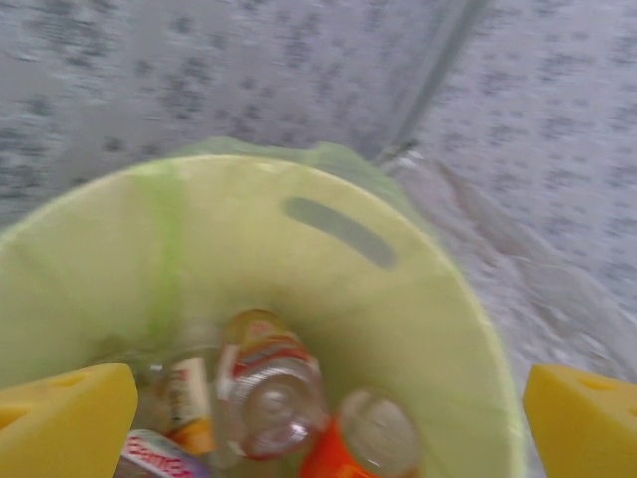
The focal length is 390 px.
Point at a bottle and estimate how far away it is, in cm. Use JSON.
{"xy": [271, 397], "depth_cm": 24.2}
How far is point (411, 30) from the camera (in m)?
0.48
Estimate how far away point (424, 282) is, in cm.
24.4
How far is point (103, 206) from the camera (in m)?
0.21
